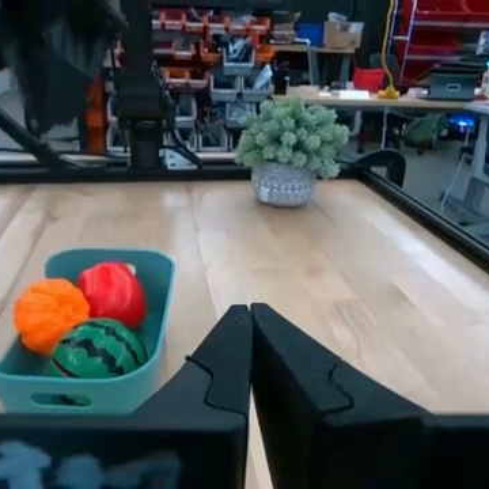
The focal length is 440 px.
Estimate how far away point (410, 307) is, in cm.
40.0
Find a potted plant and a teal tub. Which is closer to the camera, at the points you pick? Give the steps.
Potted plant: pixel (291, 141), depth ≈ 55.7 cm
Teal tub: pixel (31, 391), depth ≈ 23.2 cm
Compare the depths: 23.2 < 55.7
Closer: teal tub
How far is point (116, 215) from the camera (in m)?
0.589
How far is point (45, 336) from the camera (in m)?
0.281
